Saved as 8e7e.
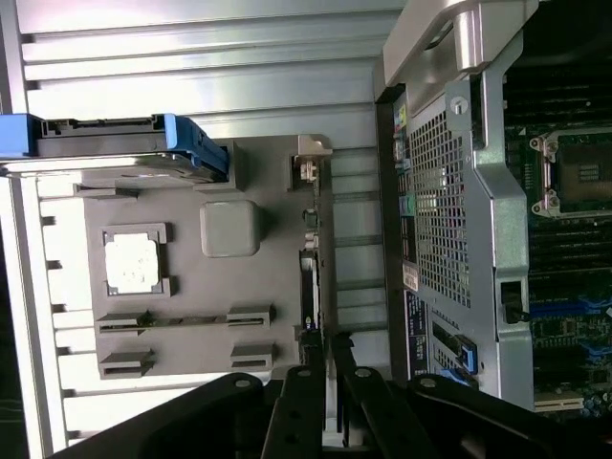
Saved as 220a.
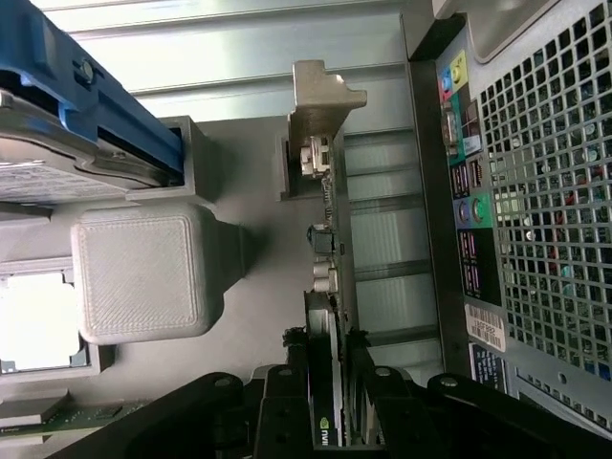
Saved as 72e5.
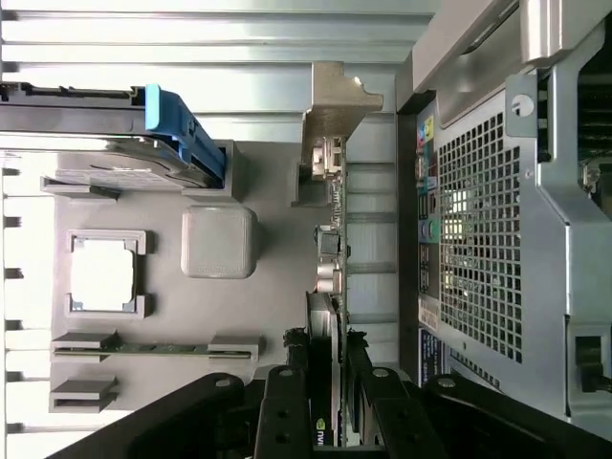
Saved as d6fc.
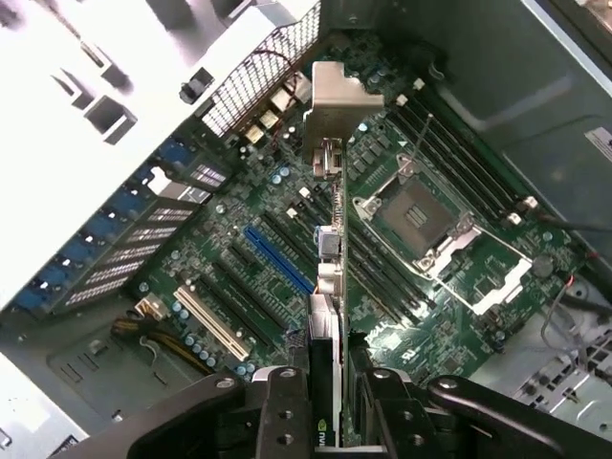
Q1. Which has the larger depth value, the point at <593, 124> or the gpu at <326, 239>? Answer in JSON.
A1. {"value": "point at <593, 124>"}

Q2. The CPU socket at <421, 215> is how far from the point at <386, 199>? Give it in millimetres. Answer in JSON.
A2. {"value_mm": 35}

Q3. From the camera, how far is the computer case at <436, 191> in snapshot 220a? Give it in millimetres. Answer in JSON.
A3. {"value_mm": 208}

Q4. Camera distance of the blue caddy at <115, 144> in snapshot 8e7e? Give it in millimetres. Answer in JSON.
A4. {"value_mm": 179}

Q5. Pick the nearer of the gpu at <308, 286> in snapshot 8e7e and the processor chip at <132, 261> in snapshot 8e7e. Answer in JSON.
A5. {"value": "gpu"}

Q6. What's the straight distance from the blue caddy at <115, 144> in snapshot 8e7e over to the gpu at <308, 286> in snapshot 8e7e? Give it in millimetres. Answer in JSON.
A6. {"value_mm": 147}

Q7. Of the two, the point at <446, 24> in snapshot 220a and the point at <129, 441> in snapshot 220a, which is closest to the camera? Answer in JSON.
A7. {"value": "point at <129, 441> in snapshot 220a"}

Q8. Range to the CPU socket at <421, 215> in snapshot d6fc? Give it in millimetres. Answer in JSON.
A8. {"value_mm": 340}

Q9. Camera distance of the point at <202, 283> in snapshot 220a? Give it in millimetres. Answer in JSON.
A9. {"value_mm": 79}

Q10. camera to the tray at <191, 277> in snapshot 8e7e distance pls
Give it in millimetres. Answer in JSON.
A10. {"value_mm": 332}

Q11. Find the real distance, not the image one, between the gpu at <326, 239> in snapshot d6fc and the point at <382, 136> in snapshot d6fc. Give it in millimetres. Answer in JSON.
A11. {"value_mm": 208}

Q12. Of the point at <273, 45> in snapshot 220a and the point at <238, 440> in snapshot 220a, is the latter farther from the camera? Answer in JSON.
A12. {"value": false}

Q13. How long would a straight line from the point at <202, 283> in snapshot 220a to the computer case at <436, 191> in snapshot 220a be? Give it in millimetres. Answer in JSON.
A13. {"value_mm": 164}

